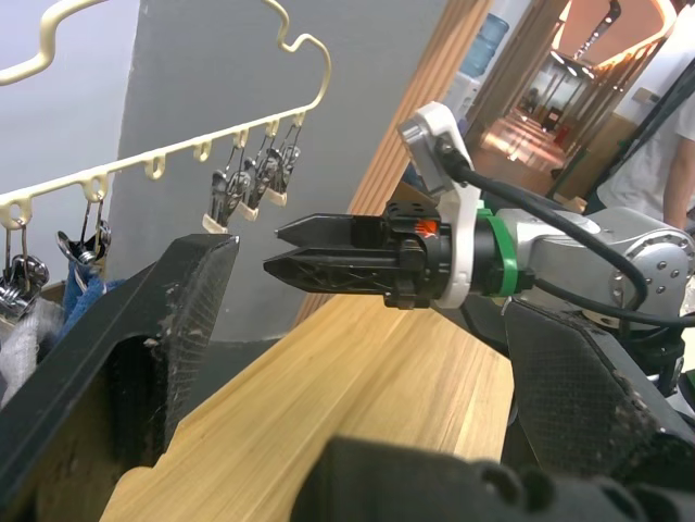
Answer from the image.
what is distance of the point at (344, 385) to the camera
51.1 centimeters, roughly.
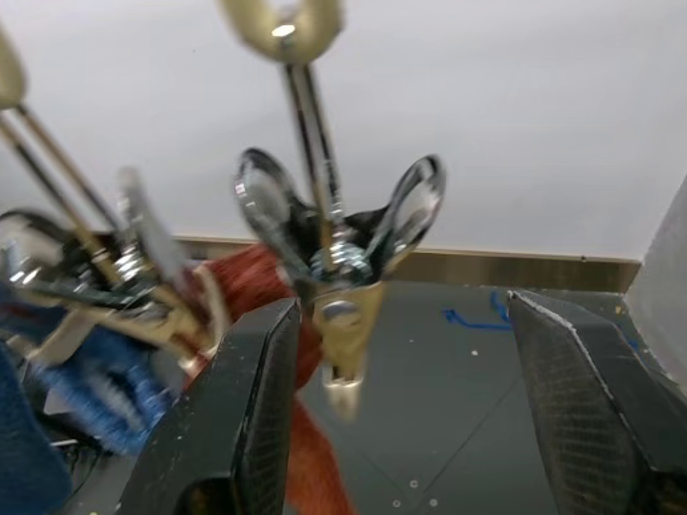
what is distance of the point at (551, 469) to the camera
8.5 centimeters, roughly.
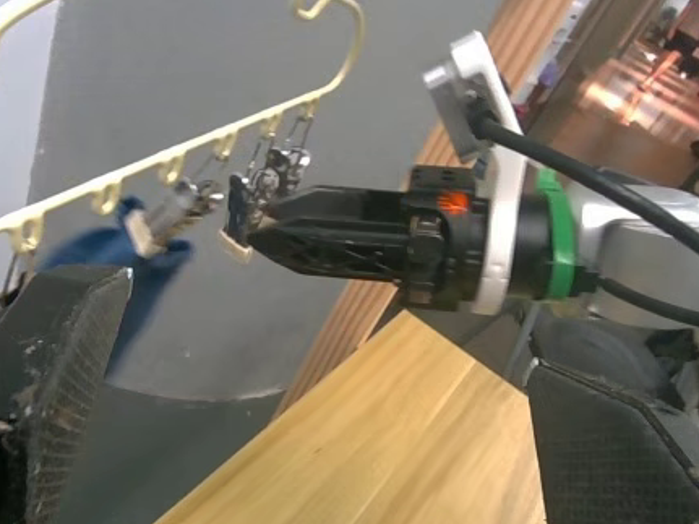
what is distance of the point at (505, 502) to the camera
52.0 centimeters, roughly.
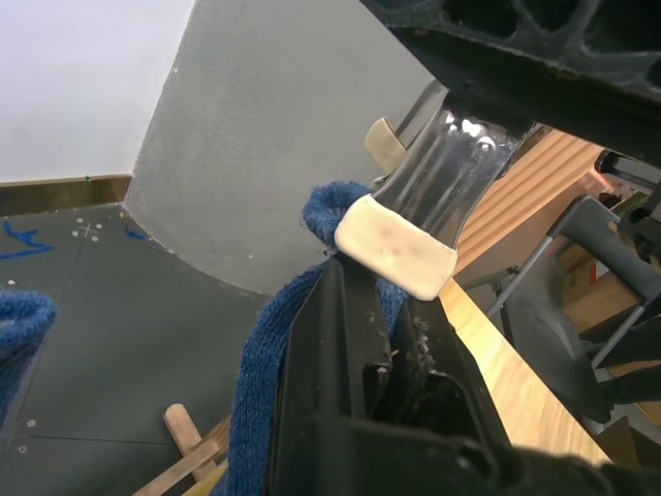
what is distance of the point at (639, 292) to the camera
115.6 centimeters, roughly.
